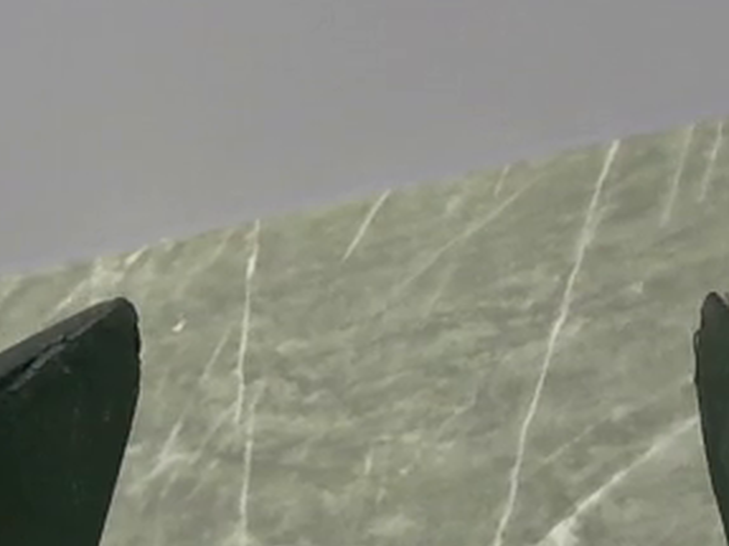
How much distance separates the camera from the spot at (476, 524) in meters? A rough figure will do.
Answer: ~0.44 m
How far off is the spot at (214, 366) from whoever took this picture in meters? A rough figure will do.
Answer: ~0.58 m
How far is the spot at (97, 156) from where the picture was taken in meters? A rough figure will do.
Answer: ~0.66 m
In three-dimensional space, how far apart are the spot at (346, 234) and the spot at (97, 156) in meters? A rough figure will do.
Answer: ~0.18 m
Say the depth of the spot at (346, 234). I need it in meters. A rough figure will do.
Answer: ~0.63 m
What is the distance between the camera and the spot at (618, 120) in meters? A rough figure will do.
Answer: ~0.59 m
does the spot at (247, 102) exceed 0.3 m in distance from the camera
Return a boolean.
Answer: true
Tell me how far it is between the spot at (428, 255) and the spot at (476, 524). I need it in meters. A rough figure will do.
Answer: ~0.19 m
